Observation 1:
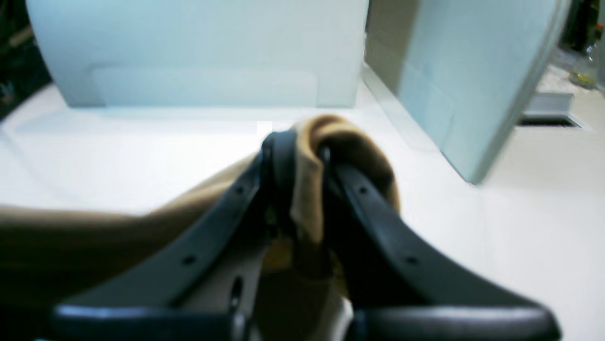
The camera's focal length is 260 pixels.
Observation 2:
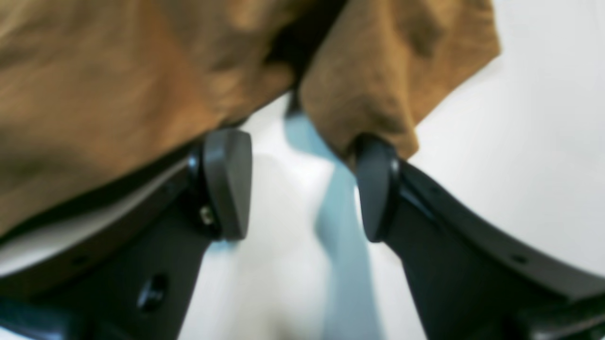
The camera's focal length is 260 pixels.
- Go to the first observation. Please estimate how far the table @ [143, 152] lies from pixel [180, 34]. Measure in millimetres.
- roughly 271 mm
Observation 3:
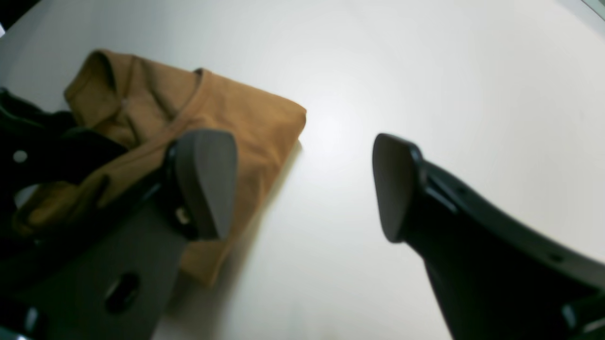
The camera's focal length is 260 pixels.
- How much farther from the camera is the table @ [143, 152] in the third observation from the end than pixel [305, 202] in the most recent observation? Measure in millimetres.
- 269 mm
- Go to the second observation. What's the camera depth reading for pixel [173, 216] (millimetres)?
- roughly 74 mm
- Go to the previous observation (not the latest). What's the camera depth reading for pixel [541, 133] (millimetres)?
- roughly 143 mm
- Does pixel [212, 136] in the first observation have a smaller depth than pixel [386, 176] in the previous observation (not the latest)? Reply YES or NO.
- NO
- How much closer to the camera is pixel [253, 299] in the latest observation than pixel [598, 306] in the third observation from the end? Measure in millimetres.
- 103 mm
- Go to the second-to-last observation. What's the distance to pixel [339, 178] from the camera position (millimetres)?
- roughly 124 mm
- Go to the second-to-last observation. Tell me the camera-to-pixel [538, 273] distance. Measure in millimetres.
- roughly 47 mm
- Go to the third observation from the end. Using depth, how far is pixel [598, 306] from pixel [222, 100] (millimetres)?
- roughly 742 mm
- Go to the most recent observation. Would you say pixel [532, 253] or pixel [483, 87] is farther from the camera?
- pixel [483, 87]
